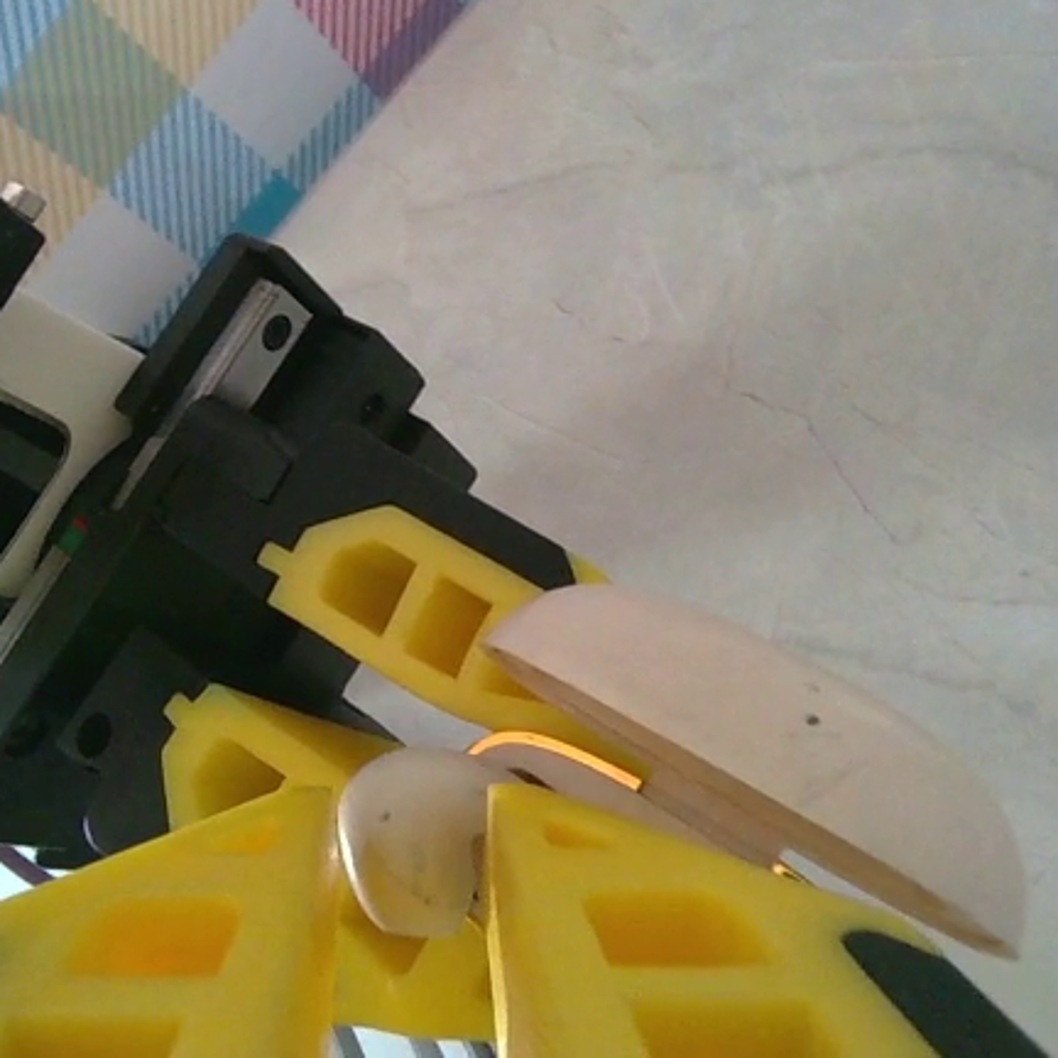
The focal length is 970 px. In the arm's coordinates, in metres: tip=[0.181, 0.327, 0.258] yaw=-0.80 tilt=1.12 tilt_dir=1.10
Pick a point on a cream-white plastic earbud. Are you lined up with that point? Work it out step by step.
Cream-white plastic earbud: pixel (407, 843)
Going straight down, the gripper lands at: (410, 836)
Error right in the picture ≈ 0.003 m
Error up in the picture ≈ -0.001 m
Picture right, in the arm's axes = (cos(yaw), sin(yaw)) = (cos(-0.80), sin(-0.80)) = (0.697, -0.717)
Picture up, in the arm's axes = (-sin(yaw), cos(yaw)) = (0.717, 0.697)
Move = error right × picture right + error up × picture up = 0.003 × (0.697, -0.717) + (-0.001) × (0.717, 0.697) = (0.001, -0.003) m
New position = tip + move = (0.181, 0.327) + (0.001, -0.003) = (0.182, 0.324) m
Length of the move = √(0.001² + (-0.003)²) = 0.003 m
Lined up (within 0.02 m)? 0.003 < 0.02, so yes
